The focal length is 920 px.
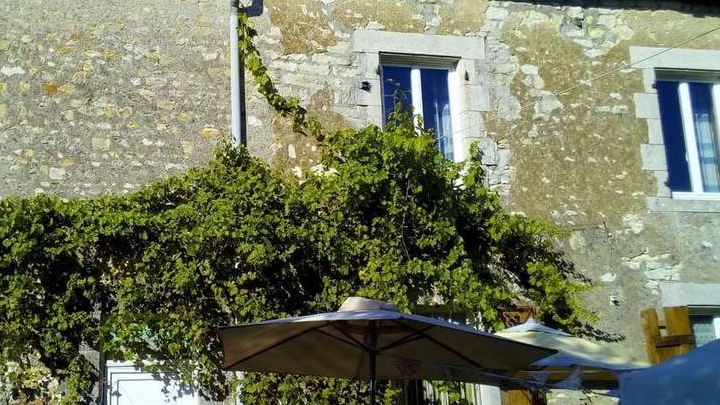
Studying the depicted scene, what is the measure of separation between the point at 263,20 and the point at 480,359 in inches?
154

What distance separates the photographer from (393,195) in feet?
24.4

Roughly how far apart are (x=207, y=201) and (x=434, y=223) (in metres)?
1.84

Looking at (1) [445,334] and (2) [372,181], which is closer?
(1) [445,334]

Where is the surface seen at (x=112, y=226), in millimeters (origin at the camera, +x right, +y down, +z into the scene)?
(-1877, 184, 6837)

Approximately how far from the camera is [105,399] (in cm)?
690

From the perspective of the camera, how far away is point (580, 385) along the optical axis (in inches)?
253

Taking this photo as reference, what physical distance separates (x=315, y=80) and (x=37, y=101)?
92.7 inches

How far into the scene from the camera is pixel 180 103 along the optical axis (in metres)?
7.53

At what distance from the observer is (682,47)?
9.03m

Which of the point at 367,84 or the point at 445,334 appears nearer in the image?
the point at 445,334

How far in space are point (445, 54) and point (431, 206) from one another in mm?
1555

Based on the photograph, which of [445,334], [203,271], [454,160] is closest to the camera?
[445,334]

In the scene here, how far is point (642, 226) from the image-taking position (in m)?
8.43

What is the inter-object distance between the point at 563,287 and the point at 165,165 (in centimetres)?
343

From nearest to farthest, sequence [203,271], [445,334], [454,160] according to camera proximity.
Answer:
[445,334] → [203,271] → [454,160]

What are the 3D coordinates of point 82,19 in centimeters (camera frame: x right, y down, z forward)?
(-232, -153, 745)

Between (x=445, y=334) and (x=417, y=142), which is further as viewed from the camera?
(x=417, y=142)

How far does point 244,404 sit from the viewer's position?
7.03m

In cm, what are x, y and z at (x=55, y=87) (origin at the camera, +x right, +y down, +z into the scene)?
(-246, -93, 721)

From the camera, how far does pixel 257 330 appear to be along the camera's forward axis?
4909mm

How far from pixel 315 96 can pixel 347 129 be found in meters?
0.44

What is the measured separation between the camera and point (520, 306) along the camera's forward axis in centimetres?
791
